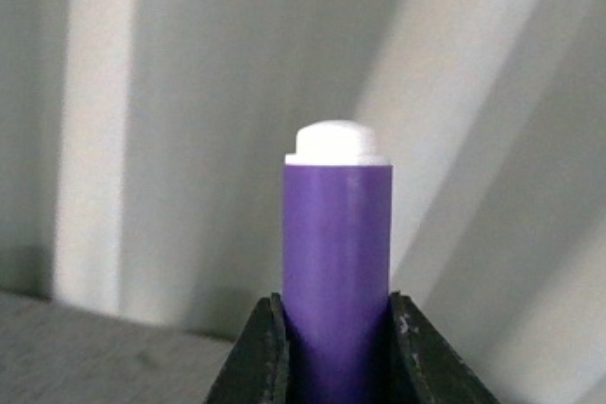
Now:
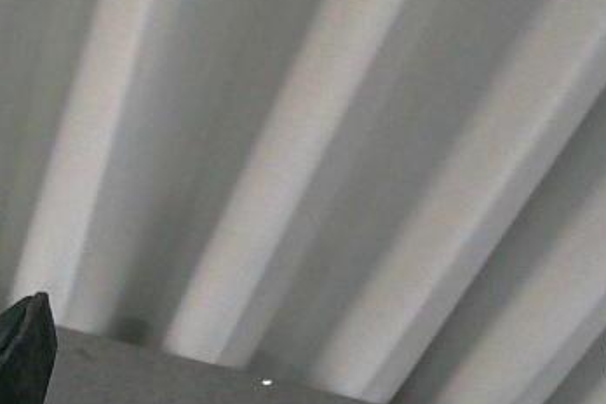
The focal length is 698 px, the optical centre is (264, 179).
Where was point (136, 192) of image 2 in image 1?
[193, 123]
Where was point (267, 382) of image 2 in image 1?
hidden
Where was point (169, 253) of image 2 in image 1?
[265, 208]
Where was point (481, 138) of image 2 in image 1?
out of view
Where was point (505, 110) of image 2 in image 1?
out of view
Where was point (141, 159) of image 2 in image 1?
[191, 68]
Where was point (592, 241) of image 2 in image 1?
out of view
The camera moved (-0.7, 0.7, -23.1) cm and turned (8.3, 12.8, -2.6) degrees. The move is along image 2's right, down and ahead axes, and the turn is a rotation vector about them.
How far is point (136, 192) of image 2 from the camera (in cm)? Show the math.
Same point in image 1: (193, 123)
Lens distortion: small
With the camera's turn undone = (193, 123) rotated by (-8.3, -12.8, 2.6) degrees = (29, 217)
Shift in x = 29 - 136 = -107 px
Pixels from centre = 29 - 264 = -235 px
Depth = (focal length * move right - pixels from centre * move ahead) / shift = (698 * (-0.7) - (-235) * (-23.1)) / (-107) = (-488.6 - 5428.5) / (-107) = -5917.1 / (-107) = 55.3 cm
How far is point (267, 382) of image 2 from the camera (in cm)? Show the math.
Same point in image 1: hidden, so can't triangulate
Estimated depth: about 65.2 cm
